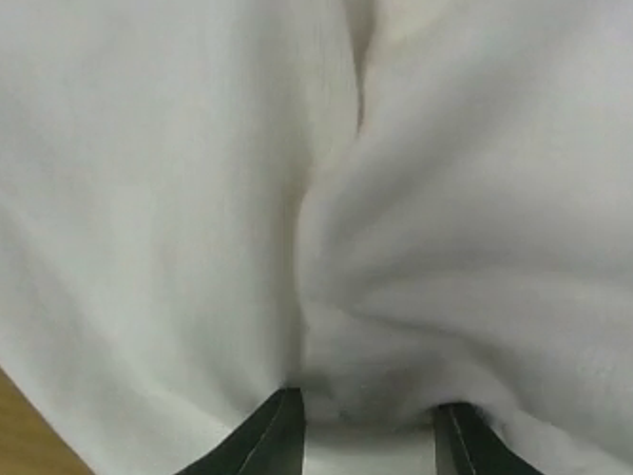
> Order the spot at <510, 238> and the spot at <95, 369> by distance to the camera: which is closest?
spot at <510, 238>
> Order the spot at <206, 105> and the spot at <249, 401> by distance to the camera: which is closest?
spot at <206, 105>
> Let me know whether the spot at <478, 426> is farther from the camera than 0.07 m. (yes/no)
Yes
